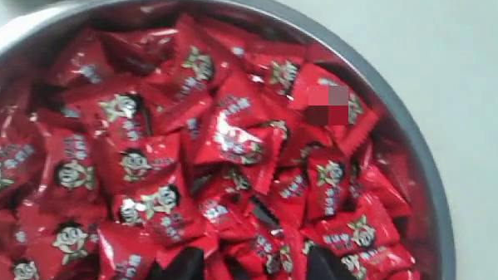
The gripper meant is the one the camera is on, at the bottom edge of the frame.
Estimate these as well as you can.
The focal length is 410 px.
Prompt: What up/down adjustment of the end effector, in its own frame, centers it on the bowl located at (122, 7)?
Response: up by 74 millimetres

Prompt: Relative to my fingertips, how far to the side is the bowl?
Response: left by 55 millimetres

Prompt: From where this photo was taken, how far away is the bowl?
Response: 172 millimetres

